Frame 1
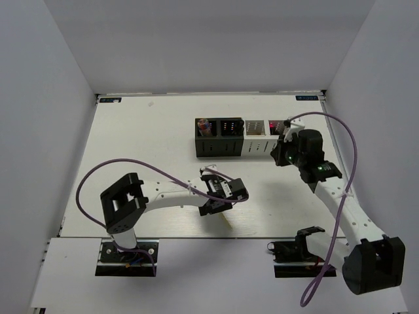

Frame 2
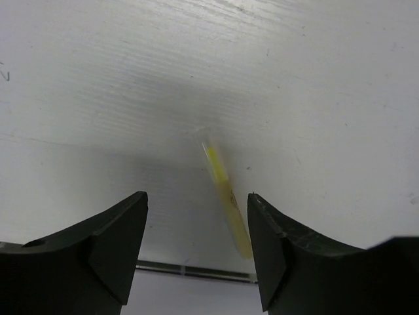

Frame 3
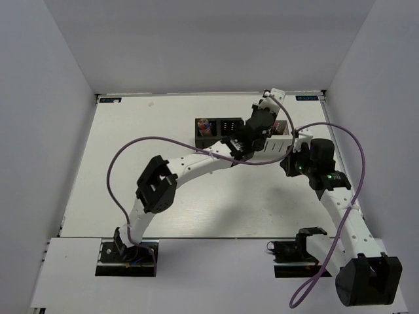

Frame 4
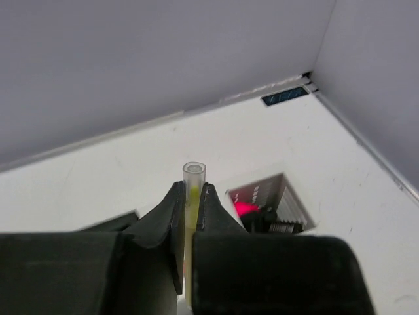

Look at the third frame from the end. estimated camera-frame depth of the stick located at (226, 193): 19.4 cm
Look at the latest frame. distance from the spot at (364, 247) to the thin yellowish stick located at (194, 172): 36.3 cm
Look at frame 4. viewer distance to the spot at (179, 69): 50.8 cm
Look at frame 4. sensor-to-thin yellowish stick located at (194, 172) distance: 13.8 cm
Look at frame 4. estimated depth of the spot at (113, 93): 49.7 cm
